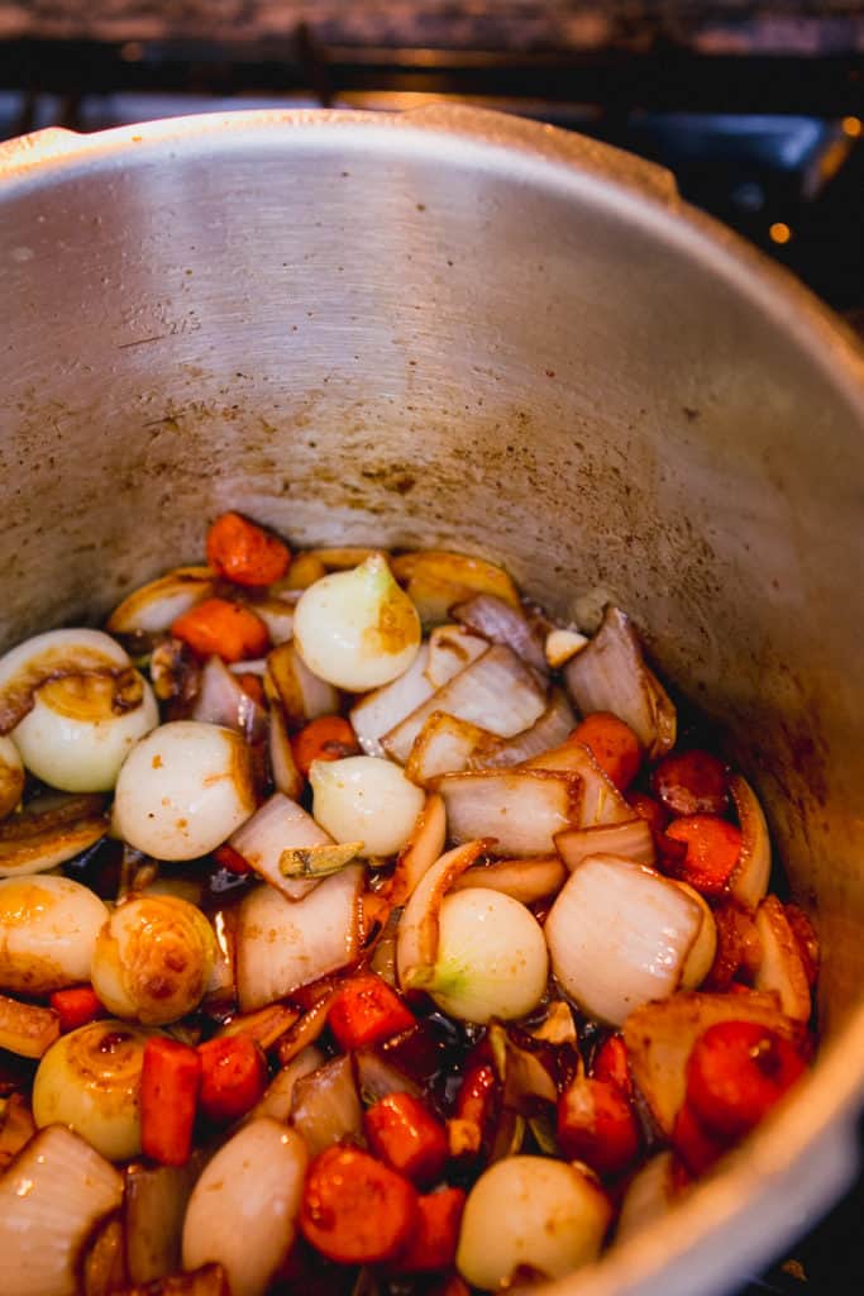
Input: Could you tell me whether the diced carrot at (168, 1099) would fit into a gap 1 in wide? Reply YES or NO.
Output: YES
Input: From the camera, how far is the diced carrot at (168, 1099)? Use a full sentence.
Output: From where the picture was taken, the diced carrot at (168, 1099) is about 11.9 in away.
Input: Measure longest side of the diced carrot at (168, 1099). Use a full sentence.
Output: The actual length of the diced carrot at (168, 1099) is close to 1.0 in.
